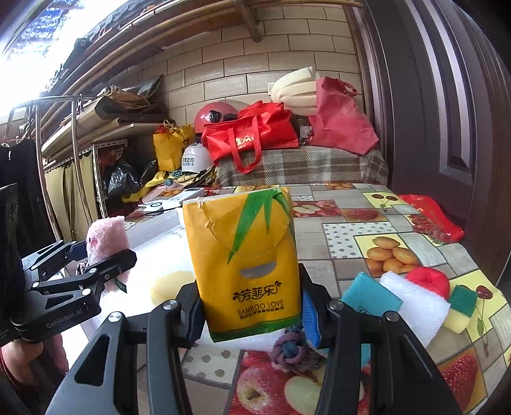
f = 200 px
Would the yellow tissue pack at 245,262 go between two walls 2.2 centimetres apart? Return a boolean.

False

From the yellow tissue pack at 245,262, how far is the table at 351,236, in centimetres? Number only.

30.9

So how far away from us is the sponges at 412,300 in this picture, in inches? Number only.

5.0

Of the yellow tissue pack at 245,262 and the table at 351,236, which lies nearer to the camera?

yellow tissue pack

